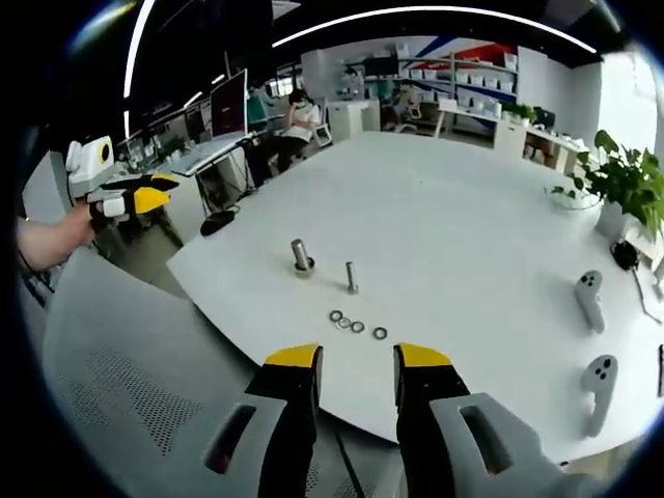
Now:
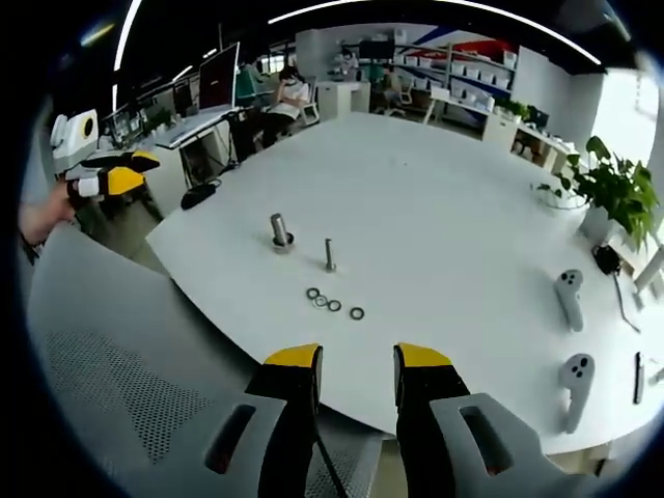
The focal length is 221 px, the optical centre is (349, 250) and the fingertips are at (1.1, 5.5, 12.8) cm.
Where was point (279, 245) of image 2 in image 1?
[301, 270]
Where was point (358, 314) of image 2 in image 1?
[381, 334]
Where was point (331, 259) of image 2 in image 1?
[353, 282]
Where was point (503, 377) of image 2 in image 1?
[520, 387]
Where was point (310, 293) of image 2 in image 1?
[333, 315]
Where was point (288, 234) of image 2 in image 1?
[309, 259]
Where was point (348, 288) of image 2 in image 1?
[371, 309]
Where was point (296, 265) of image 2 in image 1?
[318, 288]
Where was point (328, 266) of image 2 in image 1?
[350, 288]
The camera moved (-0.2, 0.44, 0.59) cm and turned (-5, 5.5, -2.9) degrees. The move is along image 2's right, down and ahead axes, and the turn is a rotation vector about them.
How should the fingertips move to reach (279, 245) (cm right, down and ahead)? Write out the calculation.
In image 1: (301, 270)
Lens distortion: small
With the camera's turn undone = (301, 270) rotated by (5, -5.5, 2.9) degrees = (278, 248)
Disparity in y = 248 − 245 = 3 px, too small to triangulate
Depth by eye ≈ 34.4 cm
Right of the camera ≈ -11.2 cm
Down from the camera ≈ -0.9 cm
From the fingertips = (right, down, depth) − fingertips = (-11.2, -0.9, 34.4) − (1.1, 5.5, 12.8) = (-12.3, -6.4, 21.6) cm
Between the fingers? no
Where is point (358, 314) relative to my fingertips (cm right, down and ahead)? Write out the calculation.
In image 1: (381, 334)
Lens distortion: small
With the camera's turn undone = (381, 334) rotated by (5, -5.5, 2.9) degrees = (355, 313)
Disparity in x = 355 − 358 = -3 px, too small to triangulate
Depth by eye ≈ 28.0 cm
Right of the camera ≈ 1.2 cm
Down from the camera ≈ 8.3 cm
From the fingertips = (right, down, depth) − fingertips = (1.2, 8.3, 28.0) − (1.1, 5.5, 12.8) = (0.1, 2.8, 15.2) cm
Between the fingers? no
